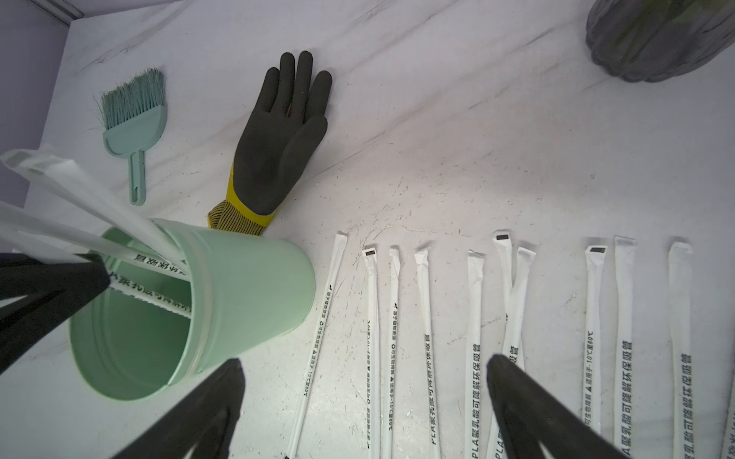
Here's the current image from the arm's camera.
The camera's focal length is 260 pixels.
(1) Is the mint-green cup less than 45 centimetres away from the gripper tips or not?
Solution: Yes.
